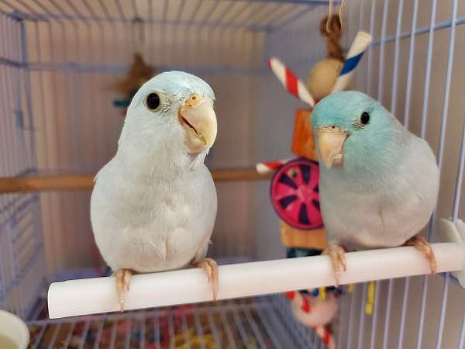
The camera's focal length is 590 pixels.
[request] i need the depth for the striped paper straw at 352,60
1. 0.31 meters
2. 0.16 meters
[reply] 1
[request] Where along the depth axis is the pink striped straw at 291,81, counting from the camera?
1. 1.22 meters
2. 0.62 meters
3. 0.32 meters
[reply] 3
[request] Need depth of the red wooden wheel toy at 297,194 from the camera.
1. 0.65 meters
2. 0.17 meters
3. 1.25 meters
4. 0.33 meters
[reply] 4
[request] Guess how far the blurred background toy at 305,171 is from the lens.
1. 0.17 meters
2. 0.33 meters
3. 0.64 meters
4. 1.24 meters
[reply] 2
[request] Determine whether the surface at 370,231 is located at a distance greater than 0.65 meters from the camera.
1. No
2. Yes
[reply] 1
